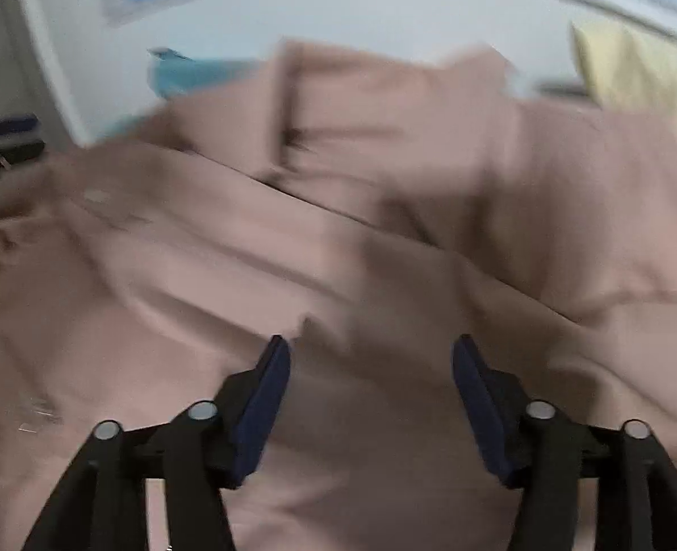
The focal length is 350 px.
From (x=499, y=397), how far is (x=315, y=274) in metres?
0.094

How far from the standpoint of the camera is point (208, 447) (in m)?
0.068

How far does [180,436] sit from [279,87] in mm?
188

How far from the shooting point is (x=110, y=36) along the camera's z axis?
44.4cm

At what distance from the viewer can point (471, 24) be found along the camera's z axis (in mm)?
171

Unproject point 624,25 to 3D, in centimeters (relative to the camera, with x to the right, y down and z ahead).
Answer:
(15.5, -13.8, 10.7)

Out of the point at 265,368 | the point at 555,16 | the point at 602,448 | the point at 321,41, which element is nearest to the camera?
the point at 602,448

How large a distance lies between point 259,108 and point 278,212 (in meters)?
0.072

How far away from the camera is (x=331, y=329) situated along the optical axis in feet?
0.457

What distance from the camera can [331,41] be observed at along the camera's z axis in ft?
0.800

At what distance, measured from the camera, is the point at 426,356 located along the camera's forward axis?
0.128 m

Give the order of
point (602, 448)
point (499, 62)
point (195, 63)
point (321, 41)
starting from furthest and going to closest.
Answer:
point (195, 63), point (321, 41), point (499, 62), point (602, 448)

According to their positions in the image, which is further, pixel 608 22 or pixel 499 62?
pixel 499 62

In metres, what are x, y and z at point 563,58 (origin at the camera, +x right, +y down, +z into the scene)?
(0.133, -0.130, 0.149)

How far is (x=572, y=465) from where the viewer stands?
5.2cm

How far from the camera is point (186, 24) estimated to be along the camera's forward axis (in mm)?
323

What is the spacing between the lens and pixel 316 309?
143 mm

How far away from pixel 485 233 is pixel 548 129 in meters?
0.056

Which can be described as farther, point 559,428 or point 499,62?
point 499,62

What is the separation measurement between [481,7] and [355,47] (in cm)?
11.0

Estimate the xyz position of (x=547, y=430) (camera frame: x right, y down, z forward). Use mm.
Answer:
(46, 36, 63)

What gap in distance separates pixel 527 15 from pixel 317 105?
0.469ft

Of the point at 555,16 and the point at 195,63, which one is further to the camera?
the point at 195,63
